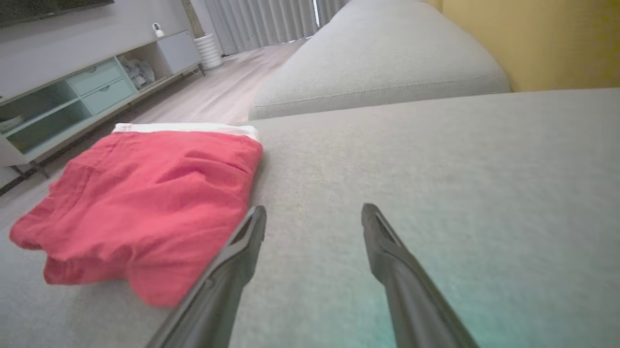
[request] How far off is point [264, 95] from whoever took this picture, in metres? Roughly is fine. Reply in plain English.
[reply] Relative to the camera, point [264, 95] sits at a depth of 0.56m.
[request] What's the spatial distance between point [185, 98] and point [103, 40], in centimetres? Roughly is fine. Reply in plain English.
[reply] Going straight from point [185, 98] to point [103, 40] covers 90cm.
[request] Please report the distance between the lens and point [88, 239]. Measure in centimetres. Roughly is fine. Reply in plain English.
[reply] The camera sees point [88, 239] at a depth of 14cm.
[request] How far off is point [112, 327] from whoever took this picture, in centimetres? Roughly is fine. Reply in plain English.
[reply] Point [112, 327] appears at a camera distance of 15cm.
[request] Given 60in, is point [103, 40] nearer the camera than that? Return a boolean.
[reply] false
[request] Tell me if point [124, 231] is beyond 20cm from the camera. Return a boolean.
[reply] false
